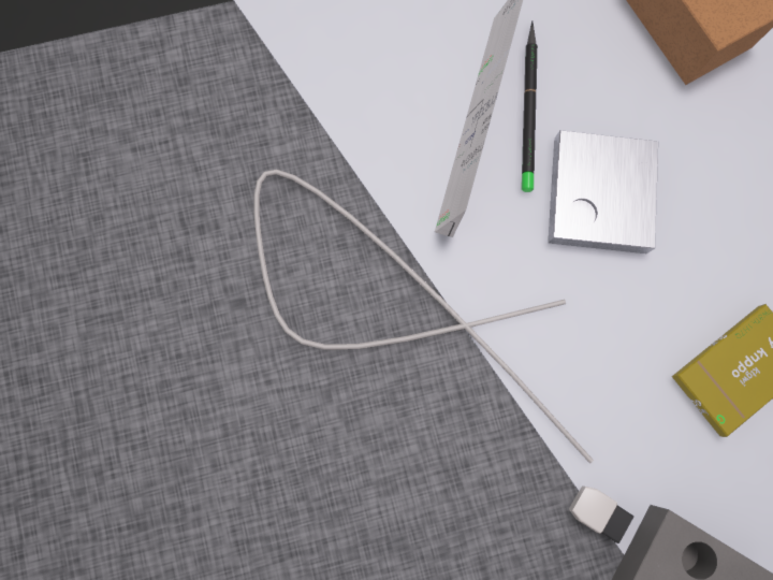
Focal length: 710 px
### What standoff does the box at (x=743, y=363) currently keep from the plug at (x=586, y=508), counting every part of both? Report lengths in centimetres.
6.9

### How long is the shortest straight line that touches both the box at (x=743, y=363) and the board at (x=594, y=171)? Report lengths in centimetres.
6.4

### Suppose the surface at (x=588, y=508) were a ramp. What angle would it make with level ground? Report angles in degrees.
4

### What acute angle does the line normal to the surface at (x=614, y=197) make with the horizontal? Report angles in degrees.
90

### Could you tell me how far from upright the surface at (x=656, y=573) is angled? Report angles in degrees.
90

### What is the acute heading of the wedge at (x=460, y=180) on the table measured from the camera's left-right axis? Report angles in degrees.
74

